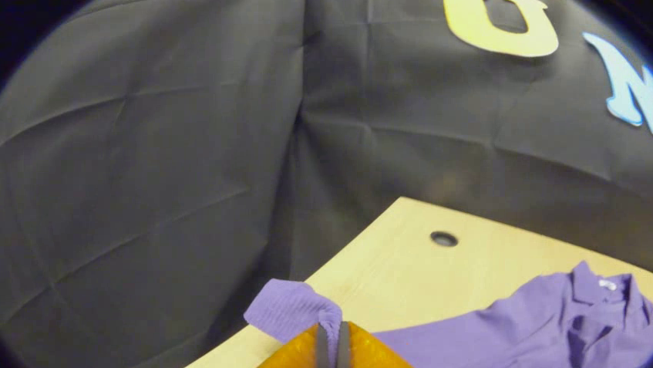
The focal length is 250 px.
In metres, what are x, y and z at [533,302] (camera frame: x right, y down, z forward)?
(0.314, 0.184, 0.230)

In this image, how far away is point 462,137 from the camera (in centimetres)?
53.5

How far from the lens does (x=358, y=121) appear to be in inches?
28.39

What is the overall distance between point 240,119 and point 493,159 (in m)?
0.662

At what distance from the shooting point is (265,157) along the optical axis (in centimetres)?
73.5

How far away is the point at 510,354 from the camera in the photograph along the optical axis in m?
0.152

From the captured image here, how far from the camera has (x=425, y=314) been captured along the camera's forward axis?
249mm

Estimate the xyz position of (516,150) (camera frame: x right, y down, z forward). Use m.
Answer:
(0.439, -0.111, 0.447)

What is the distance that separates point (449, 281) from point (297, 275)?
74.3 cm

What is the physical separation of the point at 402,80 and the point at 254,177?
1.715ft

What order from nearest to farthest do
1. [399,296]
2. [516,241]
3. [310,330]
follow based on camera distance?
[310,330] → [399,296] → [516,241]

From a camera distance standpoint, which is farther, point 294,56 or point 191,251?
point 294,56

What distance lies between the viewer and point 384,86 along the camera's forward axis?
2.076 feet

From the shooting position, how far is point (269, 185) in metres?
0.765

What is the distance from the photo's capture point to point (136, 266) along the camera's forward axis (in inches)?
17.29

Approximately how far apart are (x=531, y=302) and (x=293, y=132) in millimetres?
821

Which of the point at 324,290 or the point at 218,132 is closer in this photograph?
the point at 324,290

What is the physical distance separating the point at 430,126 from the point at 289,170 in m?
0.476

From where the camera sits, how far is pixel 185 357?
518 millimetres

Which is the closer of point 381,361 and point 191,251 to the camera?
point 381,361

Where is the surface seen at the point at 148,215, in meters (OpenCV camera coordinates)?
(-0.423, 0.066, 0.471)

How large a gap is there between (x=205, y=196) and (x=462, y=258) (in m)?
0.616

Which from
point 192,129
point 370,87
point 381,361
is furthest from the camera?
point 370,87
